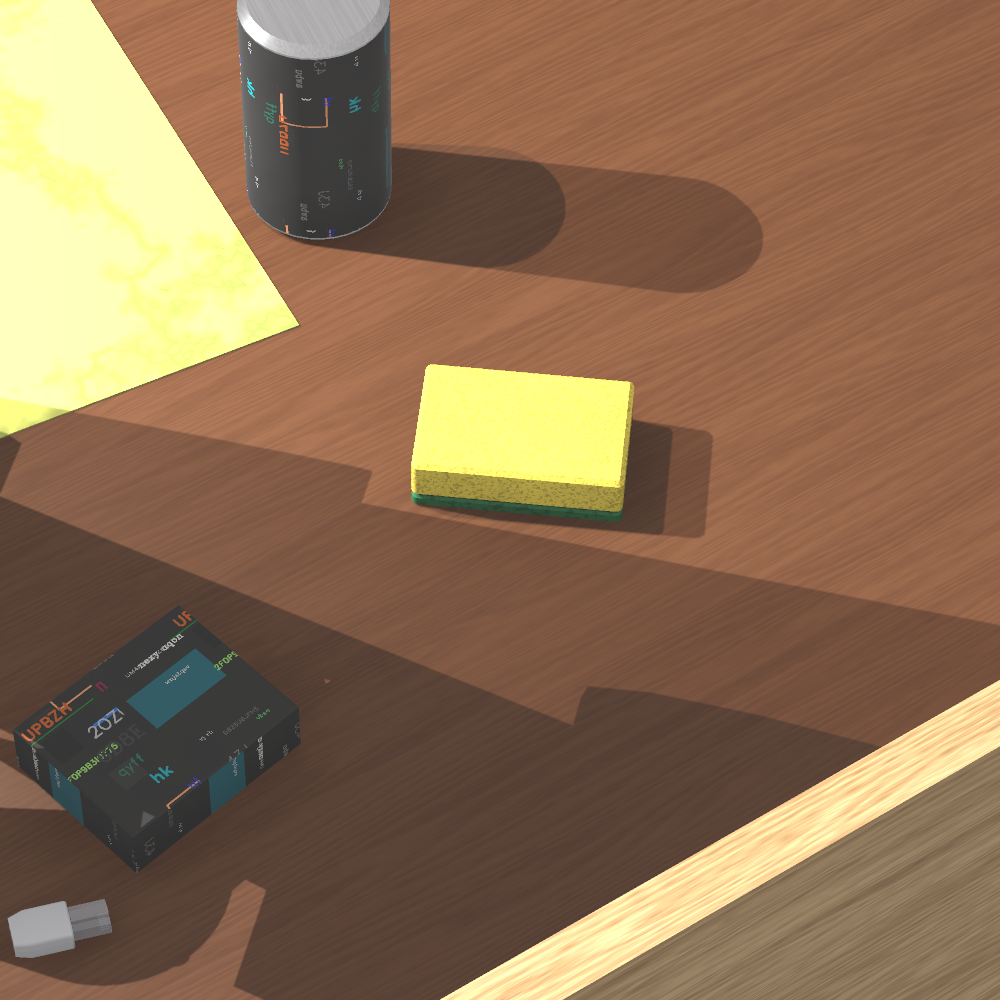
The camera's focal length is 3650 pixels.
### So how far away from us is pixel (180, 469) in this picture? (Unit: m) Roughly is fine.
1.6

### How far apart, point to point, are the plug at (57, 927) and the sponge at (522, 443)? (Unit: m) Roughly is fine.
0.3

### What's the range from the camera to the box at (157, 737)? (Unit: m) Roughly is fine.
1.4

### Give an estimate of the distance between the can at (316, 113) and pixel (864, 526). (Unit: m) Roughly is fine.
0.3

